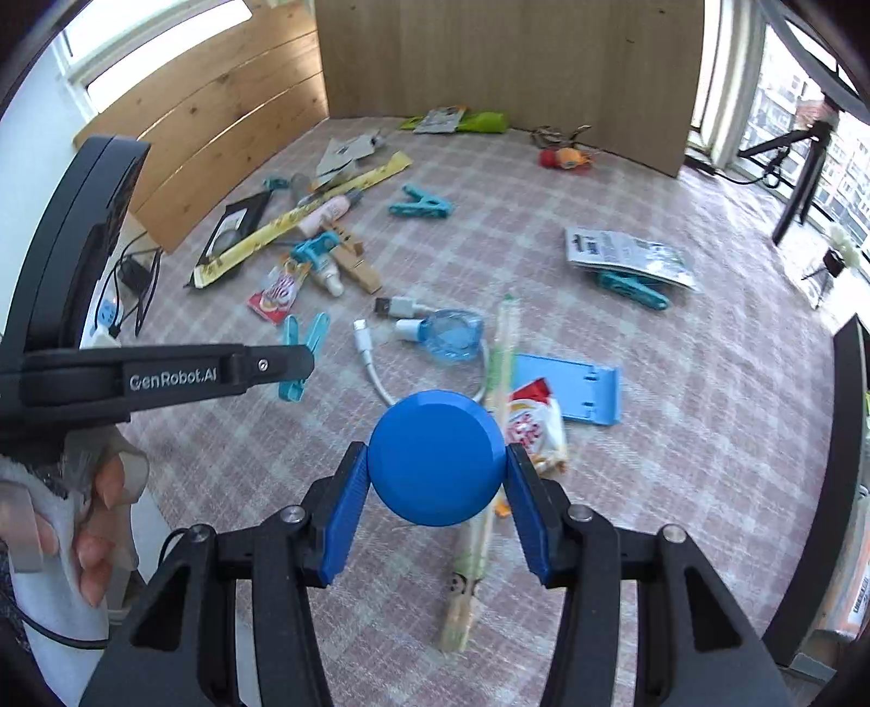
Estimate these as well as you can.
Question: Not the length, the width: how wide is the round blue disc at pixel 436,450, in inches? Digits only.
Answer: 2

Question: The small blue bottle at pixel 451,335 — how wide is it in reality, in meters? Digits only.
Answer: 0.03

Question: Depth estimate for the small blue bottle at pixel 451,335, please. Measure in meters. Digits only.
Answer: 0.20

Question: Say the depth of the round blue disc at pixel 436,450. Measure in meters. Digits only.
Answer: 0.11

